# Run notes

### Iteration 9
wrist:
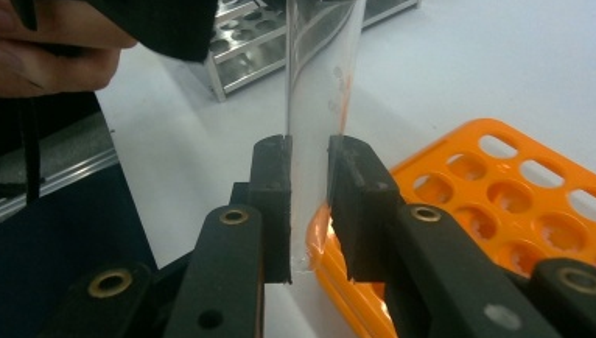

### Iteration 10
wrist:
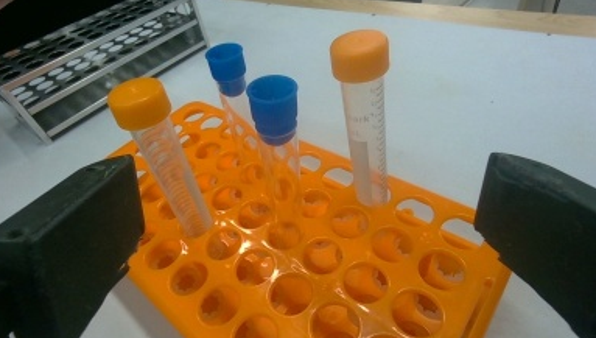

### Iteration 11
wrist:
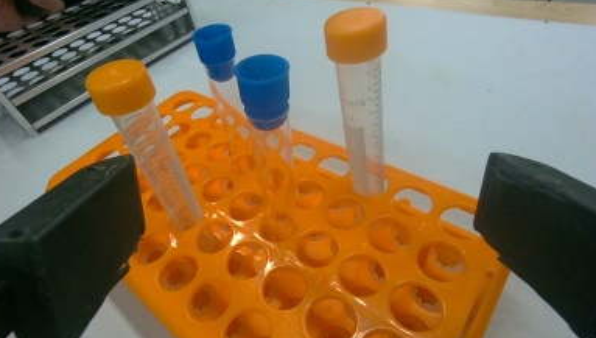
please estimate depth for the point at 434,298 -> 12.8 centimetres
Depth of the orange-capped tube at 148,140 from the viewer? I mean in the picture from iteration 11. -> 12.9 centimetres
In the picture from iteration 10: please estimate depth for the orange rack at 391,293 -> 13.8 centimetres
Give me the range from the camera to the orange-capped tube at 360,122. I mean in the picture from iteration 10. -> 13.8 centimetres
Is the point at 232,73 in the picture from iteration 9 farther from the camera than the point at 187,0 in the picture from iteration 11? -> no
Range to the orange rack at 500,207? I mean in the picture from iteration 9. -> 15.3 centimetres
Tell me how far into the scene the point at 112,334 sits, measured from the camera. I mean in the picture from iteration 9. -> 4.7 centimetres
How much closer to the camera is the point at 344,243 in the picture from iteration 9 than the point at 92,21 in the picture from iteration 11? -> 26.7 centimetres
